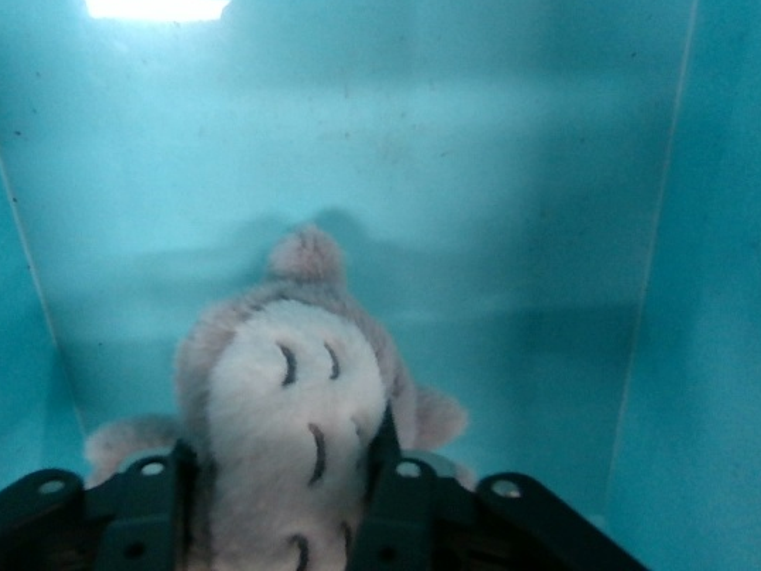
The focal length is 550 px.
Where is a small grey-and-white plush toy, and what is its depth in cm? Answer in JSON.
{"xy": [290, 373], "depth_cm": 12.6}
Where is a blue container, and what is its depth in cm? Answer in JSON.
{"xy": [508, 91], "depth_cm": 16.8}
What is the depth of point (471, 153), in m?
0.176
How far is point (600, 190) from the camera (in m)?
0.181
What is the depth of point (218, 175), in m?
0.179
